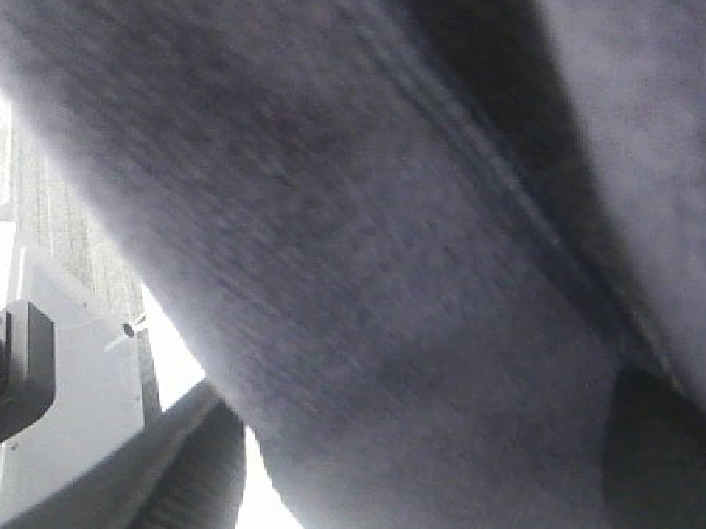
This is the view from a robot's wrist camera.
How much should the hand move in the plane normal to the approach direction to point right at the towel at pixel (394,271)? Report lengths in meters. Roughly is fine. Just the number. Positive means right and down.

(0.00, -0.03)

